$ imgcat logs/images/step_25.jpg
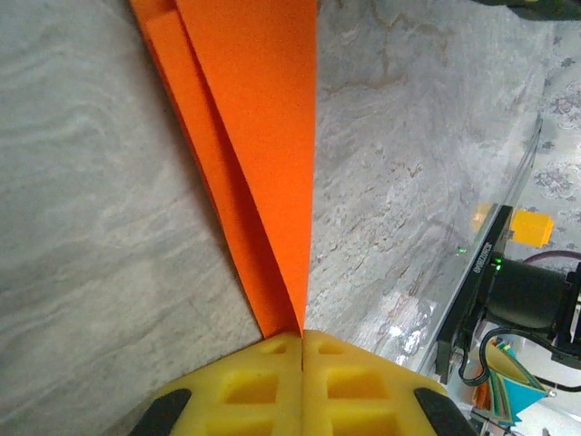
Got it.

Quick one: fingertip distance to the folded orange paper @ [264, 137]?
2.2 inches
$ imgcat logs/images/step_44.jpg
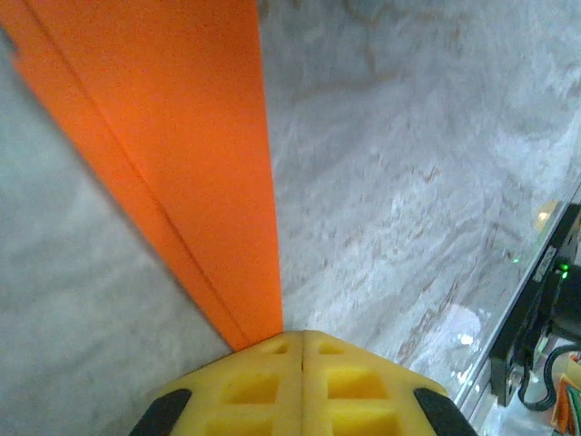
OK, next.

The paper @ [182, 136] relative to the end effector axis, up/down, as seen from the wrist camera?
2.3 inches up
